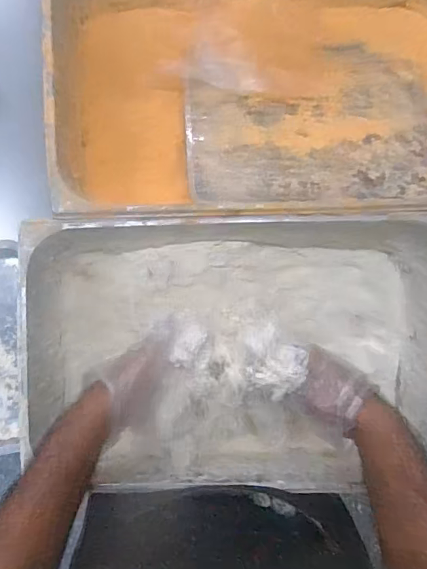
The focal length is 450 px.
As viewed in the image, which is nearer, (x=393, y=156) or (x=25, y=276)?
(x=25, y=276)

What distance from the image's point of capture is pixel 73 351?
643 mm

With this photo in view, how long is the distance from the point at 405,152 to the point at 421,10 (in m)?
0.197

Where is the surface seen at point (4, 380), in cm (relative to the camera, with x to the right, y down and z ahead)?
(-31.4, 14.4, 64.4)

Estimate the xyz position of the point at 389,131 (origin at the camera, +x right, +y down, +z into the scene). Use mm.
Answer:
(231, -200, 645)

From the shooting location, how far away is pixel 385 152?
636 millimetres

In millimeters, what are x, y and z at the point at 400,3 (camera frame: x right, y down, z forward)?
(252, -382, 682)

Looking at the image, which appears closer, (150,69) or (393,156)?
(393,156)

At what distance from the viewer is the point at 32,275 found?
52.1 cm

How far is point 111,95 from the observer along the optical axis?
0.693m

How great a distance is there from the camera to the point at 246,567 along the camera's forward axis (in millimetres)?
443

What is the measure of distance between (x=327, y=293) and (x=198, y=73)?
13.89 inches

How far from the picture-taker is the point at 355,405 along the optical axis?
46.5 centimetres

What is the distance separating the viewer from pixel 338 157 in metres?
0.630

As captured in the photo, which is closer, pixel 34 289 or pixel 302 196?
pixel 34 289

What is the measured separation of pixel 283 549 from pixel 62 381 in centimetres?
35.5

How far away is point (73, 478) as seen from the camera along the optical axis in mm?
441

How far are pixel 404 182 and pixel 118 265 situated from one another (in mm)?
411

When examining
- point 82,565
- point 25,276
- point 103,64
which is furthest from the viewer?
point 103,64

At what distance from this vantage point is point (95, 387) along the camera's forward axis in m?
0.468

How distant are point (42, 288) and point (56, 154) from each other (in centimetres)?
16.2

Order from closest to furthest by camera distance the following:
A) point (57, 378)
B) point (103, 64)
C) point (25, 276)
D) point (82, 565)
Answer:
1. point (82, 565)
2. point (25, 276)
3. point (57, 378)
4. point (103, 64)

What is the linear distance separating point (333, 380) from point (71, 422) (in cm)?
27.7
